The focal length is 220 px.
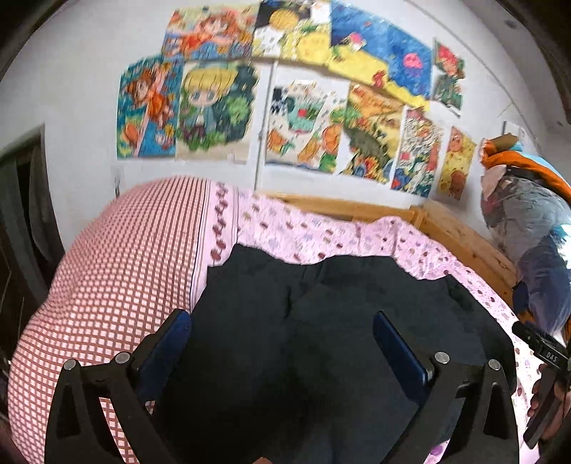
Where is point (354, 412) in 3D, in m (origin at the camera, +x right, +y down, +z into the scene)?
(0.054, 0.123, 0.126)

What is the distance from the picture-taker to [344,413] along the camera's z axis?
0.414 ft

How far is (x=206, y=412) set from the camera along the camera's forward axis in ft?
0.38

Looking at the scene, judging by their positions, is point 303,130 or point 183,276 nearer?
point 183,276

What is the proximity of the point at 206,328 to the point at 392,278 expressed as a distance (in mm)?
229

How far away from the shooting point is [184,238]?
0.998ft

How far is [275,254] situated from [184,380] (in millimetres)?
295

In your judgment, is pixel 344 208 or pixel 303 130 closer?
pixel 303 130

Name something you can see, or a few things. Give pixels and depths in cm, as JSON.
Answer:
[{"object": "red-checked quilt", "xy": [114, 271], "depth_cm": 21.0}, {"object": "pink dotted bedsheet", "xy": [321, 232], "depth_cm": 52.9}, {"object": "large dark navy garment", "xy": [321, 321], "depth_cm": 20.0}]

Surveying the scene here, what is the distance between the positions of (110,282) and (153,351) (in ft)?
0.65

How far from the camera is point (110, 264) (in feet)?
0.70

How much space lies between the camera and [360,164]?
74.8 cm

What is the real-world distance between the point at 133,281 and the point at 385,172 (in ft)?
2.89

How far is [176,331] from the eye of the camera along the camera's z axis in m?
0.09

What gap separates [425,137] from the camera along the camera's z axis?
71.0 cm

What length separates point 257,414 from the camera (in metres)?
0.12

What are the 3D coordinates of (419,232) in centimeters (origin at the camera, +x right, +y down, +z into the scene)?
(44.4, -5.4, 62.1)

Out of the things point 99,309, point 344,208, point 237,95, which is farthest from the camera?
point 344,208
